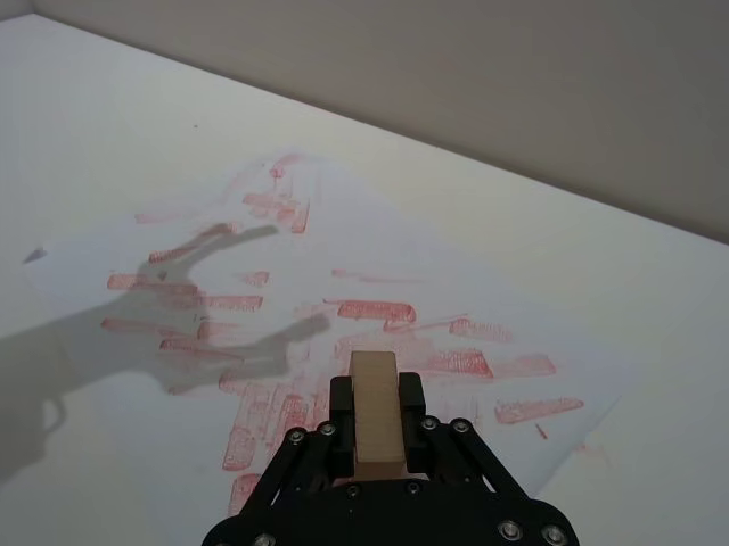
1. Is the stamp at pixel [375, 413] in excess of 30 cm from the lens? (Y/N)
N.
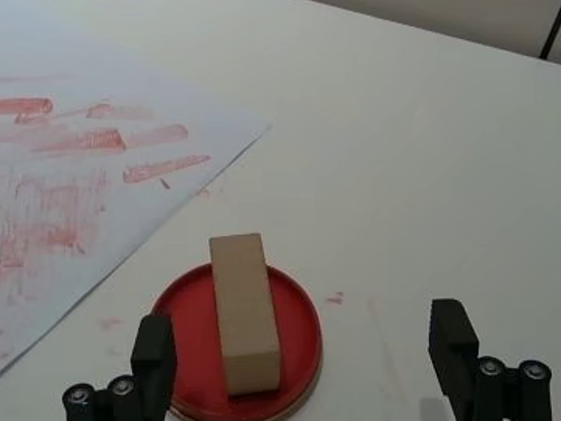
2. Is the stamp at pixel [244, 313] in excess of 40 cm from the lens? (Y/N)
N.
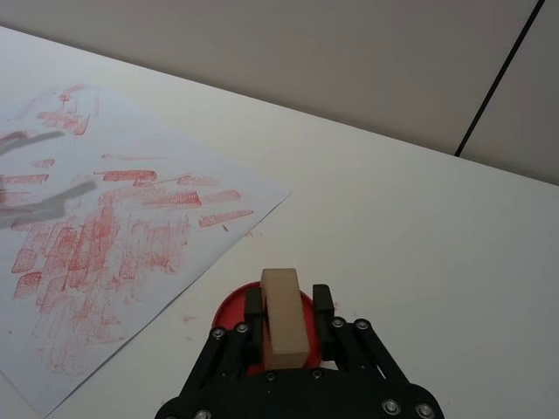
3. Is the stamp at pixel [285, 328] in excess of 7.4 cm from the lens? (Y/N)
Y.
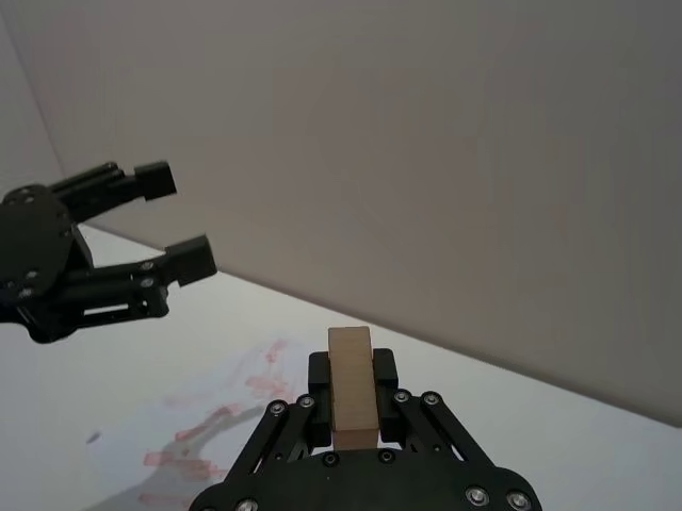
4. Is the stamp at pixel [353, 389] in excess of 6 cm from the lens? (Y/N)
Y.
